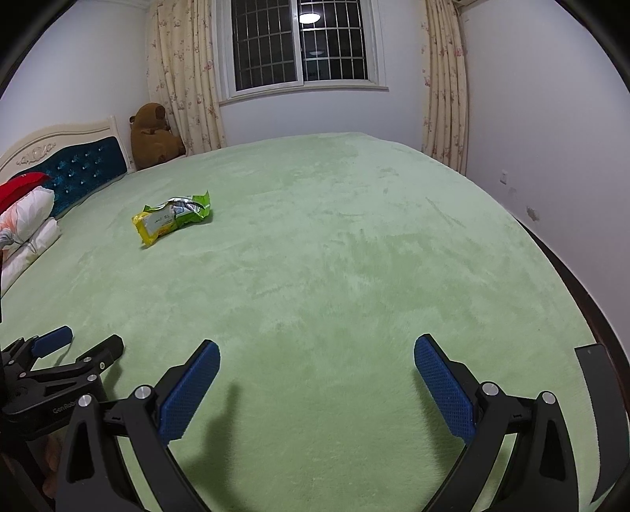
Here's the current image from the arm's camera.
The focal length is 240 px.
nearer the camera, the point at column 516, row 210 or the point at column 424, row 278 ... The point at column 424, row 278
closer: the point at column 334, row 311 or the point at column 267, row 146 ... The point at column 334, row 311
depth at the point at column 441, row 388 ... 3.1in
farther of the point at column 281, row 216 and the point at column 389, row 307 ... The point at column 281, row 216
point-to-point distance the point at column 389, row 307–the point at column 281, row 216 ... 8.1in
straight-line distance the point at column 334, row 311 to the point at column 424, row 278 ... 3.2in
